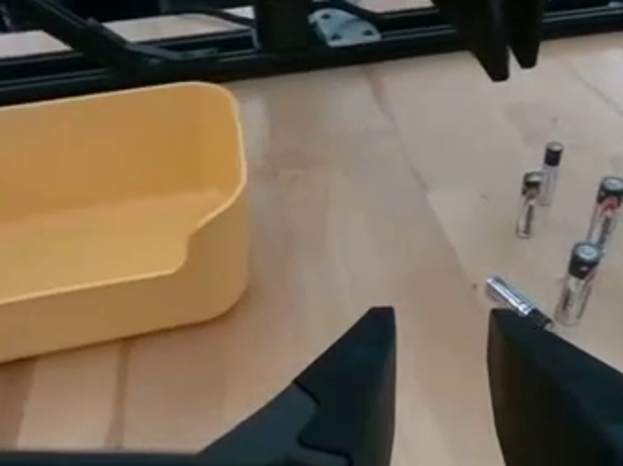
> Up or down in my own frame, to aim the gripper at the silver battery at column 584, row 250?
down
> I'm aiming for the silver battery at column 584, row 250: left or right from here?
right
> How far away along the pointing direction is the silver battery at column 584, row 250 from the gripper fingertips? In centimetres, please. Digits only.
17.3
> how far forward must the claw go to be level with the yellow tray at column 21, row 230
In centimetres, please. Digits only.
26.4
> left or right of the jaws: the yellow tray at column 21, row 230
left
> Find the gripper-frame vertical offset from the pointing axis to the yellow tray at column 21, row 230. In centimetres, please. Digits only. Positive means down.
8.6
